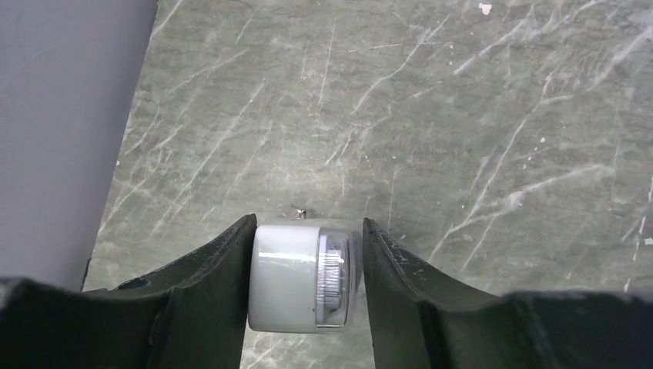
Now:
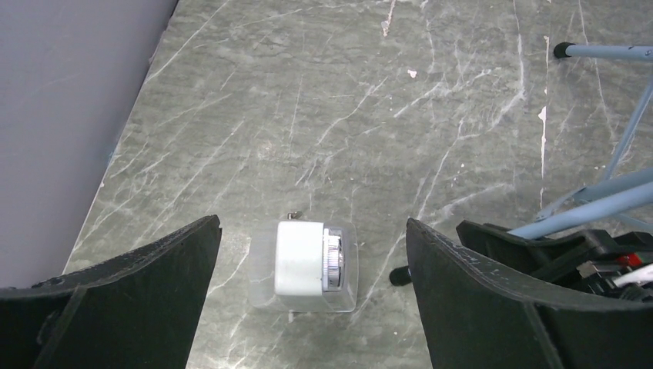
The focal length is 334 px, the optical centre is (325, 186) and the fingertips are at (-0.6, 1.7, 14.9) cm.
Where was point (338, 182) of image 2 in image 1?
[377, 161]
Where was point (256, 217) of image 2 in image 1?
[281, 203]
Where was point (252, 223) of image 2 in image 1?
[277, 208]
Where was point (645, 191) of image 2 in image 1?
out of view
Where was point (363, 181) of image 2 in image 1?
[408, 160]
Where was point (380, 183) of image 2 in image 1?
[430, 163]
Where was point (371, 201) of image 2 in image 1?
[417, 185]
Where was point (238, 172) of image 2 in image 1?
[259, 148]
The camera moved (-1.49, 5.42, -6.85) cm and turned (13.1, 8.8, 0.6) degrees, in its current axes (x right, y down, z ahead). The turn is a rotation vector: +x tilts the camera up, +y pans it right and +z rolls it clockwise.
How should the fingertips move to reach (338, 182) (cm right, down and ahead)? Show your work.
Match in image 1: (377, 161)
Lens distortion: small
Without the rotation = (377, 161) rotated by (-13.1, -8.8, -0.6) degrees = (325, 238)
Parallax in y = 238 - 182 = 56 px
Pixels from centre = 238 - 186 = 52 px
Depth = (focal length × move down - pixels from centre × move ahead) / parallax = (334 × 5.42 - 52 × (-6.85)) / 56 = (1810.28 - (-356.2)) / 56 = 2166.48 / 56 = 38.7 cm
Right of the camera = (x - centre x) × depth / focal length = (338 - 325) × 38.7 / 334 = 1.5 cm
Down from the camera = (y - centre y) × depth / focal length = (182 - 186) × 38.7 / 334 = -0.5 cm
From the fingertips = (right, down, depth) - fingertips = (1.5, -0.5, 38.7) - (-0.6, 1.7, 14.9) = (2.1, -2.2, 23.8) cm
Between the fingers? no
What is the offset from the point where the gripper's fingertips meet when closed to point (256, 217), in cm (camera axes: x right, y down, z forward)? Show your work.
Match in image 1: (281, 203)
Lens distortion: small
Without the rotation = (281, 203) rotated by (-13.1, -8.8, -0.6) degrees = (225, 285)
Parallax in y = 285 - 217 = 68 px
Pixels from centre = 285 - 186 = 99 px
Depth = (focal length × move down - pixels from centre × move ahead) / parallax = (334 × 5.42 - 99 × (-6.85)) / 68 = (1810.28 - (-678.15)) / 68 = 2488.43 / 68 = 36.6 cm
Right of the camera = (x - centre x) × depth / focal length = (256 - 325) × 36.6 / 334 = -7.6 cm
Down from the camera = (y - centre y) × depth / focal length = (217 - 186) × 36.6 / 334 = 3.4 cm
From the fingertips = (right, down, depth) - fingertips = (-7.6, 3.4, 36.6) - (-0.6, 1.7, 14.9) = (-7.0, 1.7, 21.7) cm
Between the fingers? no
